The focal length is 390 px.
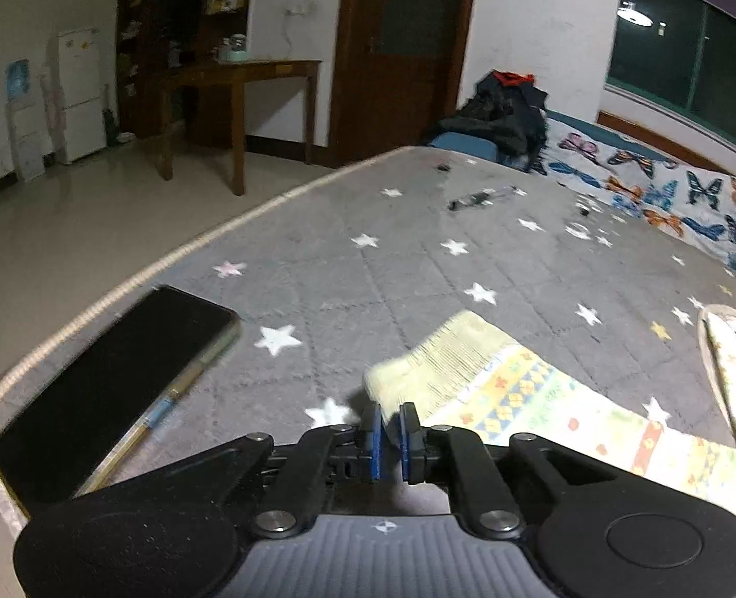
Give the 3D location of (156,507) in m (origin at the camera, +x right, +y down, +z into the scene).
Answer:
(-0.041, 0.038, 0.057)

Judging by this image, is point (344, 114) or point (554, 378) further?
point (344, 114)

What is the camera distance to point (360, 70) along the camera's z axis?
2.198 m

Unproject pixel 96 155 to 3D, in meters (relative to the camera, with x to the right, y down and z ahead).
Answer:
(-2.933, -1.574, 3.155)

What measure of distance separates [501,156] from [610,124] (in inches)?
40.28

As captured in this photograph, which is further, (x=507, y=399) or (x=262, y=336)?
(x=262, y=336)

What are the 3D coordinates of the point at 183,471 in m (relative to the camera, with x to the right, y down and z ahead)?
(-0.041, 0.037, 0.072)

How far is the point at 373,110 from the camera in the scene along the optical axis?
7.494 ft

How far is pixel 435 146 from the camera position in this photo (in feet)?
4.358

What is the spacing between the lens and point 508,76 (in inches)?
61.80

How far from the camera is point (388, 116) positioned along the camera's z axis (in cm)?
225.9

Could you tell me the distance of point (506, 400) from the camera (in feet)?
0.591

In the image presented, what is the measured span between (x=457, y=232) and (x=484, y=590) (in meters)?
0.334

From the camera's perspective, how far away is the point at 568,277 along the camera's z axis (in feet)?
1.012

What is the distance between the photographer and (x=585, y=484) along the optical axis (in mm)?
63

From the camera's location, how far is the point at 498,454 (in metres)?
0.091

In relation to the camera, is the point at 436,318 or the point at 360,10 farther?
the point at 360,10

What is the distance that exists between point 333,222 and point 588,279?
0.241 meters

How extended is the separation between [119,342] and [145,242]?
1.831m

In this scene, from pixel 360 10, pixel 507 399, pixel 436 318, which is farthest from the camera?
pixel 360 10

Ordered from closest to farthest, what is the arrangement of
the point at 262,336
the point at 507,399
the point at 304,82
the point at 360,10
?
1. the point at 507,399
2. the point at 262,336
3. the point at 360,10
4. the point at 304,82

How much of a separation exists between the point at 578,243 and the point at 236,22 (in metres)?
3.245

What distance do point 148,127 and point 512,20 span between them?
11.661 feet
